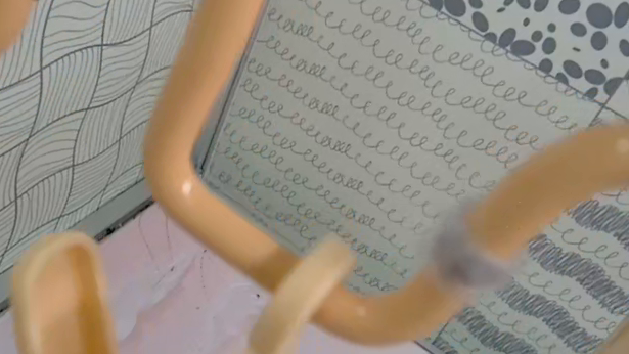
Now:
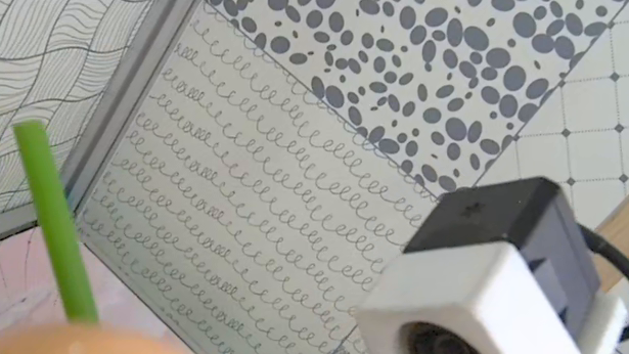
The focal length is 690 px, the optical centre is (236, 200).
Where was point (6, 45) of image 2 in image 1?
[115, 30]
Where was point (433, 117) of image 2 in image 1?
[570, 7]
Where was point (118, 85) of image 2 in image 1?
hidden
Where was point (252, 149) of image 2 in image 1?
[371, 77]
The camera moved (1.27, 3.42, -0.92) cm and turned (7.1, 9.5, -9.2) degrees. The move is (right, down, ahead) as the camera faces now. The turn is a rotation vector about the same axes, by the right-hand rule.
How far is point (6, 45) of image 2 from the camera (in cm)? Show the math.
In image 1: (115, 30)
Lens distortion: small, but non-square pixels can throw off triangulation
Depth by eye: about 54.0 cm
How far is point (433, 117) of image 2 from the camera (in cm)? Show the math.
In image 1: (570, 7)
Lens distortion: small, but non-square pixels can throw off triangulation
Depth by eye: about 64.4 cm
